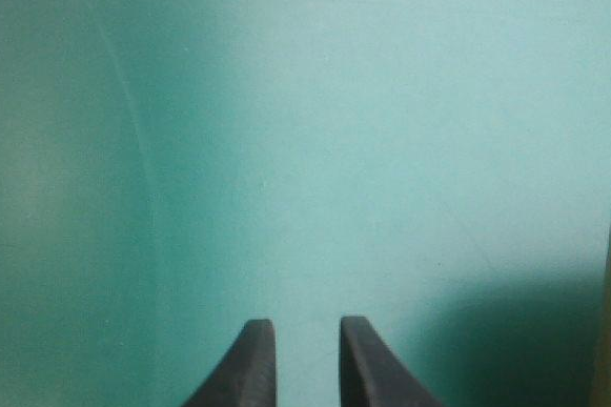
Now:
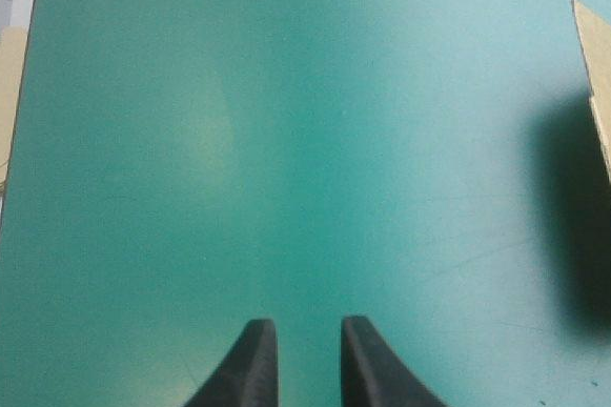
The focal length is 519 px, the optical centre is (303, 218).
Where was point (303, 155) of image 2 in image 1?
[223, 223]
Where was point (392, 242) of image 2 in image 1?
[308, 315]
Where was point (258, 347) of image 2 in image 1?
on the gripper
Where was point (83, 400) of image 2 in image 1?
out of view
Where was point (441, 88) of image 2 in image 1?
[351, 179]
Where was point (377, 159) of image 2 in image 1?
[295, 235]
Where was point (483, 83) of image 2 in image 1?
[385, 180]
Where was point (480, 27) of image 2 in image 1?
[382, 133]
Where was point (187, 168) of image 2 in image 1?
[94, 224]
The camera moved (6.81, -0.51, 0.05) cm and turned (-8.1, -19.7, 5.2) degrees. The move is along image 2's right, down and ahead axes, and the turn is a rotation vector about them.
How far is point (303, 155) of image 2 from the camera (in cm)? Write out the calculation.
In image 1: (223, 223)
Lens distortion: small
Without the rotation = (223, 223) rotated by (8.1, 19.7, -5.2) degrees = (401, 147)
Parallax in x = 401 - 303 = 98 px
Pixels from centre = 401 - 303 = 98 px
Depth = (focal length * move right - pixels from centre * move ahead) / parallax = (519 * 6.81 - 98 * 0.05) / 98 = (3534.39 - 4.9) / 98 = 3529.49 / 98 = 36.0 cm
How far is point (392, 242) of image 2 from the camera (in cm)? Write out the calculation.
In image 1: (308, 315)
Lens distortion: small
Without the rotation = (308, 315) rotated by (8.1, 19.7, -5.2) degrees = (499, 235)
Parallax in x = 499 - 392 = 107 px
Pixels from centre = 499 - 303 = 196 px
Depth = (focal length * move right - pixels from centre * move ahead) / parallax = (519 * 6.81 - 196 * 0.05) / 107 = (3534.39 - 9.8) / 107 = 3524.59 / 107 = 32.9 cm
